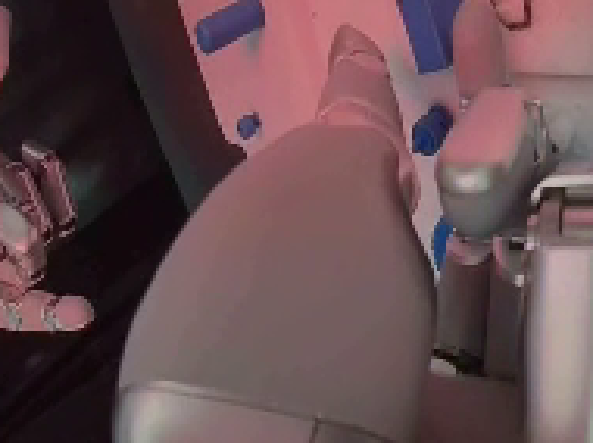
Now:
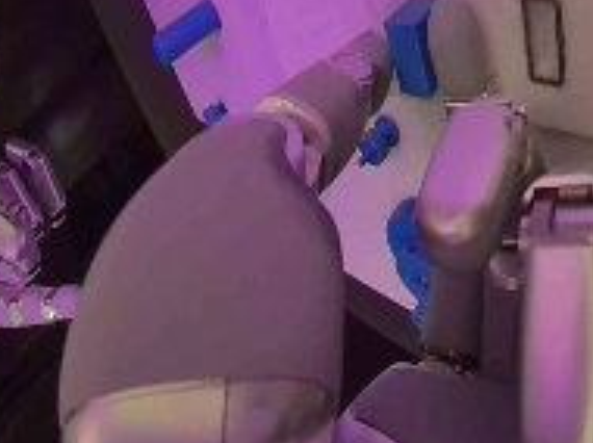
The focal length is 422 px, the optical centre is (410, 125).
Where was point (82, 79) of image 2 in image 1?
[102, 125]
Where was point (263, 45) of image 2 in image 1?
[309, 41]
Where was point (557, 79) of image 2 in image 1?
out of view
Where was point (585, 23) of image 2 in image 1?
out of view
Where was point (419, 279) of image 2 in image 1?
hidden
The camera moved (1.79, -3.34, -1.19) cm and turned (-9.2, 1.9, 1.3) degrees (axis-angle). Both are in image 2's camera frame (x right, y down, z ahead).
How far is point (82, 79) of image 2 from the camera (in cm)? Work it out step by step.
In image 1: (102, 125)
Lens distortion: too large to triangulate
Estimated depth: about 92.2 cm
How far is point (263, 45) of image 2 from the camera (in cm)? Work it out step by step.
In image 1: (309, 41)
Lens distortion: too large to triangulate
Estimated depth: about 21.8 cm
